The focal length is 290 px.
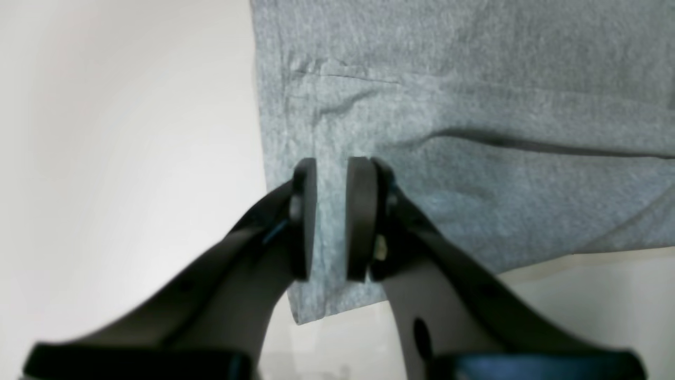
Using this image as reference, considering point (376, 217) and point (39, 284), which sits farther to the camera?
point (39, 284)

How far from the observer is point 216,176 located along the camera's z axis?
19.1cm

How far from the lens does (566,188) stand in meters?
0.224

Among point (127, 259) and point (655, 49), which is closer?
point (127, 259)

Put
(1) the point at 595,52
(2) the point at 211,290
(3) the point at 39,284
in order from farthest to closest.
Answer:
1. (1) the point at 595,52
2. (3) the point at 39,284
3. (2) the point at 211,290

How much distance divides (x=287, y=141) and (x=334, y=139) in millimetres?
33

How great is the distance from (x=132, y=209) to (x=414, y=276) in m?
0.186

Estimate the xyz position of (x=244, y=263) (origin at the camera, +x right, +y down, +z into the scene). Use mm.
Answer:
(-25, 17, 71)

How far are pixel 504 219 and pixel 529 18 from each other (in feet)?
0.570

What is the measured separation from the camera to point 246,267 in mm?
72

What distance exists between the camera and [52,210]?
0.176 meters

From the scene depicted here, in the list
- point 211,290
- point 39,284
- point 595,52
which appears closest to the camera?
point 211,290

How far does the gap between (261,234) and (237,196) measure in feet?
0.398

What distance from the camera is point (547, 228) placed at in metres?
0.215

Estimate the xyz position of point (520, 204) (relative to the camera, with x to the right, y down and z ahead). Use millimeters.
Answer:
(134, 9, 216)

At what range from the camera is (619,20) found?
0.835 ft

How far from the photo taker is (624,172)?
23.3cm

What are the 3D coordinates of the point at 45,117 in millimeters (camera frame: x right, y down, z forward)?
(-192, -48, 181)

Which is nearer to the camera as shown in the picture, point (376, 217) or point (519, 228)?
point (376, 217)

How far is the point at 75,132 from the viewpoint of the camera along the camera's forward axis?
0.598 ft

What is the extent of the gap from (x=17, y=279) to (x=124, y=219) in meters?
0.070

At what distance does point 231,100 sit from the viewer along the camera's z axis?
0.650 ft

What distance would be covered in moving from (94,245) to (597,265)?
362 mm
